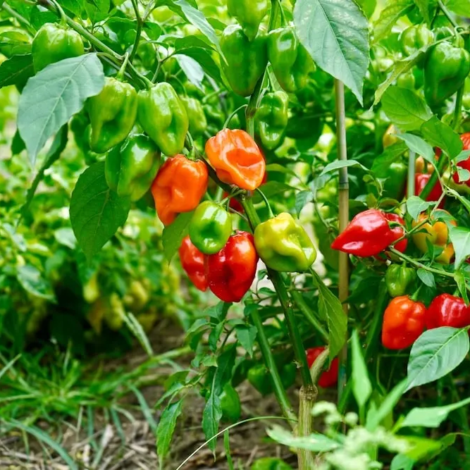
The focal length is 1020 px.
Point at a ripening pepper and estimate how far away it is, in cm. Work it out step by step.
Pixel: (111, 115)
Endpoints: (99, 153), (122, 82)
Size in pixels = √((122 − 99)² + (153 − 82)²) = 75 px
Real size ≈ 5.1 cm
Depth = focal length × real size / size in pixels = 1020 × 5.1 / 75 = 69.4 cm
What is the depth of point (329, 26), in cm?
70.5
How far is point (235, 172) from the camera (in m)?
0.748
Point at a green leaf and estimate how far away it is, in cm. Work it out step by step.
Pixel: (56, 99)
Endpoints: (22, 138), (94, 53)
Size in pixels = √((94 − 22)² + (138 − 53)²) = 111 px
Real size ≈ 6.9 cm
Depth = focal length × real size / size in pixels = 1020 × 6.9 / 111 = 63.4 cm
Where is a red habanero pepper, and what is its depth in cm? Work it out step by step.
Pixel: (179, 187)
Endpoints: (160, 218), (194, 161)
Size in pixels = √((194 − 160)² + (218 − 161)²) = 66 px
Real size ≈ 4.9 cm
Depth = focal length × real size / size in pixels = 1020 × 4.9 / 66 = 75.7 cm
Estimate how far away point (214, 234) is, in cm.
74.9
